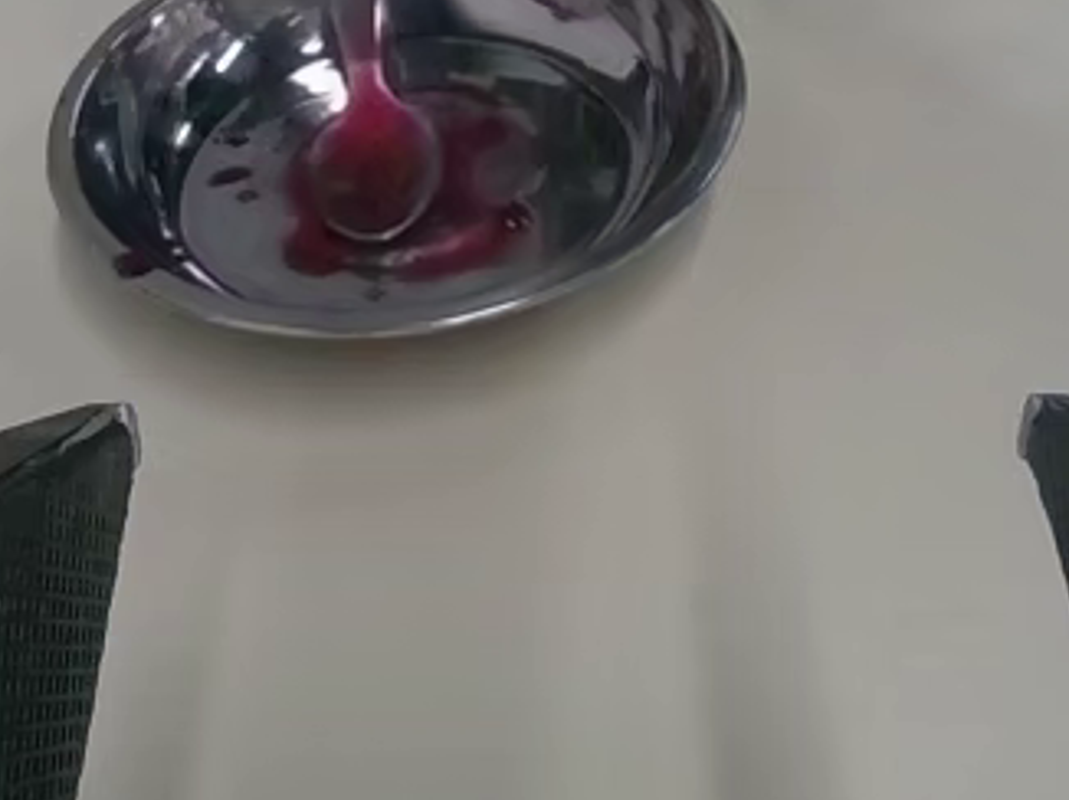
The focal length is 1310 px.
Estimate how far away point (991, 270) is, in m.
0.246
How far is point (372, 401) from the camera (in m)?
0.235
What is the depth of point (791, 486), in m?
0.214
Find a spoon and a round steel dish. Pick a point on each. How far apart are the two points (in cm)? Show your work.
Spoon: pixel (372, 159), depth ≈ 26.5 cm
Round steel dish: pixel (568, 57), depth ≈ 28.7 cm
Offset across the image ≈ 4.9 cm
Depth offset = 28.7 - 26.5 = 2.2 cm
Straight-line distance = sqrt(offset across the image^2 + depth offset^2) = sqrt(4.9^2 + 2.2^2) = 5.4 cm
